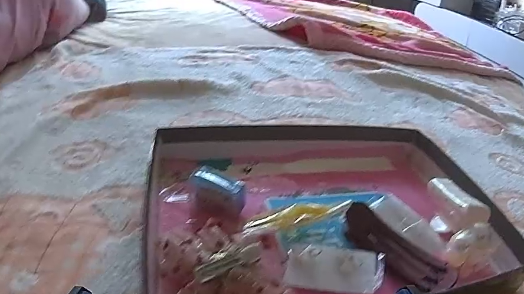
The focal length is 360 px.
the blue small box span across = 3.0 cm.
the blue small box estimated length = 4.8 cm.
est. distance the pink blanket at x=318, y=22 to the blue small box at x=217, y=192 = 66.2 cm.
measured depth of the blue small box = 28.2 cm.
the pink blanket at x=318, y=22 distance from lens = 77.2 cm.
